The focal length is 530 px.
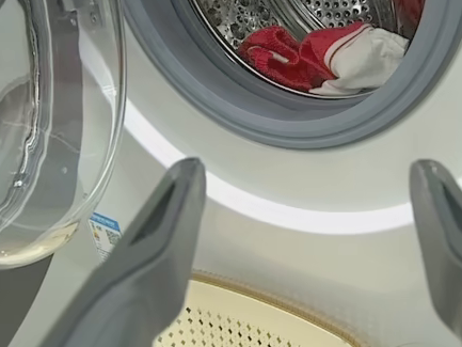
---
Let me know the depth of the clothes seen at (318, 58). 19.3 inches
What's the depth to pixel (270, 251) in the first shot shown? 20.2 inches
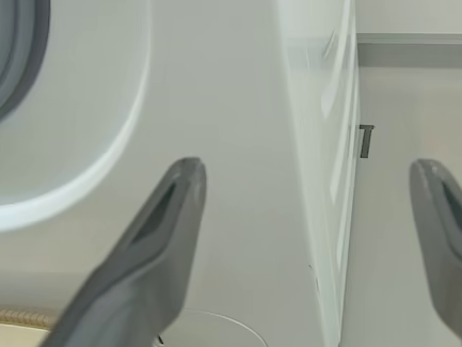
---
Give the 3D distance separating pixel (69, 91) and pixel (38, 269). 6.7 inches
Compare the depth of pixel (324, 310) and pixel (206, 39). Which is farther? Pixel (324, 310)
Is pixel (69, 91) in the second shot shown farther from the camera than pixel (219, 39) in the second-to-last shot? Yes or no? No
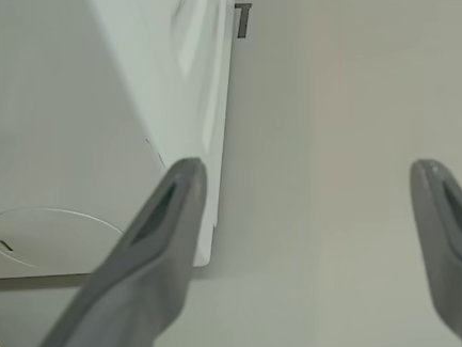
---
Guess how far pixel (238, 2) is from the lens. 28.8 inches
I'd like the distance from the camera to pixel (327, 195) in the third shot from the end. 18.0 inches
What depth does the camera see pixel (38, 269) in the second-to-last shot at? 17.0 inches
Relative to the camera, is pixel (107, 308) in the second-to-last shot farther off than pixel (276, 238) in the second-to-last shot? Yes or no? No
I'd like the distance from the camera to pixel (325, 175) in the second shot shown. 14.7 inches
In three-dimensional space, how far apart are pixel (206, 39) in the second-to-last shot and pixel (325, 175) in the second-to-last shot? 6.2 inches
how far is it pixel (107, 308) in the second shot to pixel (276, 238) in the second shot 11.1 inches
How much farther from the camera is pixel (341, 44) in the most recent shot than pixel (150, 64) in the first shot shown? 6.1 inches
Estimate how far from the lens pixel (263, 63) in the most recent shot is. 25.5 inches
